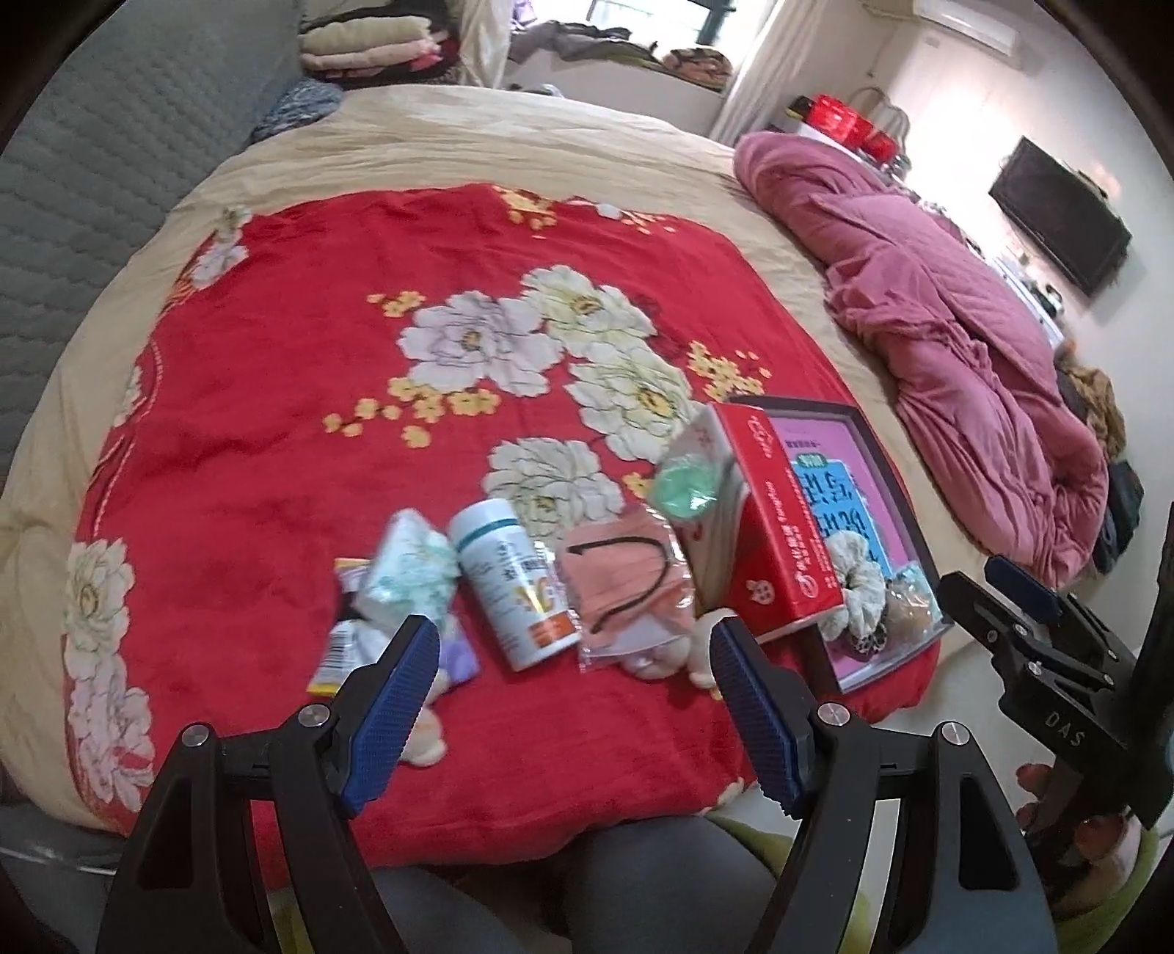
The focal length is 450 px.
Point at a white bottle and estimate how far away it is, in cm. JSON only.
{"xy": [519, 594], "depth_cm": 26.9}
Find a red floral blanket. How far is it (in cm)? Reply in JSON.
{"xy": [344, 362], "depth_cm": 36.4}
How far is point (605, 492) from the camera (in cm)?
36.2
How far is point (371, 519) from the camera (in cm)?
30.0
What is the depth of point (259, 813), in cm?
17.5
